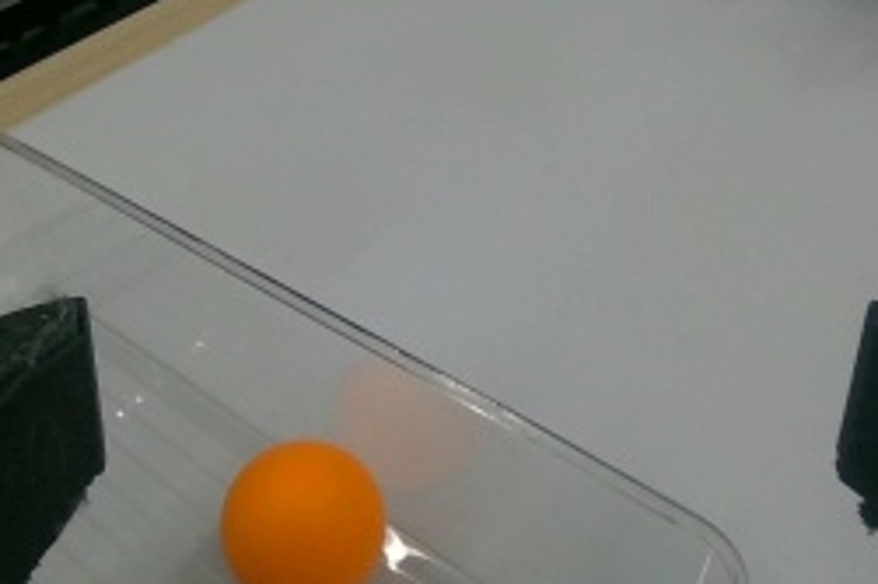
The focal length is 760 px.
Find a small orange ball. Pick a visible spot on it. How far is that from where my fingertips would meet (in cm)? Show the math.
Where the fingertips would meet: at (467, 326), depth: about 11.4 cm
Small orange ball: at (302, 512), depth: about 17.3 cm
Ahead = object depth - fingertip depth = 17.3 - 11.4 = 5.9 cm
Right of the fingertips: about -3.2 cm
Down from the fingertips: about 4.6 cm
Total distance = sqrt(ahead^2 + right^2 + down^2) = sqrt(5.9^2 + (-3.2)^2 + 4.6^2) = 8.1 cm
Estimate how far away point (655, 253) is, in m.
0.284
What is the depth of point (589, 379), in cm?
24.5
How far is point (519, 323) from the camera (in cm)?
26.5
